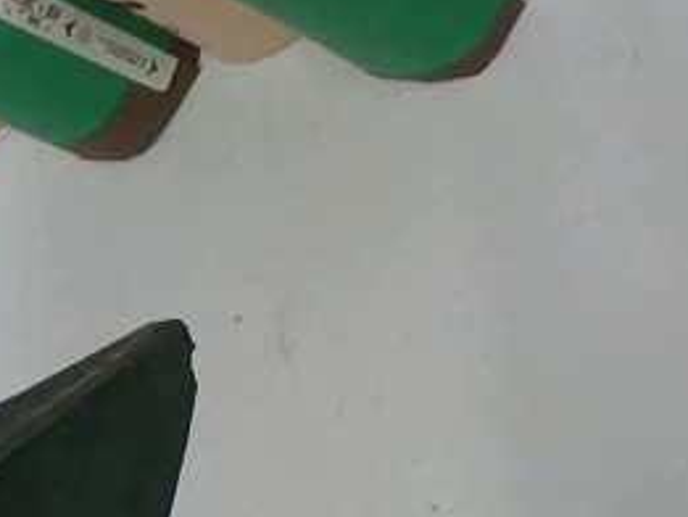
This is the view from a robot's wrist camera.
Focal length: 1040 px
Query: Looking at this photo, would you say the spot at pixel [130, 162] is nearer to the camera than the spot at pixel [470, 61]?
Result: no
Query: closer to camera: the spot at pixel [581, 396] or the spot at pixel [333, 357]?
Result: the spot at pixel [581, 396]
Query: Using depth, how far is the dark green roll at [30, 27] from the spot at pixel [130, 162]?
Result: 0.108 m
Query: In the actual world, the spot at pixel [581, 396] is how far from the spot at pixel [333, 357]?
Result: 0.123 m
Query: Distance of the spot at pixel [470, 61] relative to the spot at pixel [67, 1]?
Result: 0.195 m
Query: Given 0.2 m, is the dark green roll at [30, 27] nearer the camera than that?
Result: no
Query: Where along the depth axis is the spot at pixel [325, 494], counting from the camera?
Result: 0.453 m
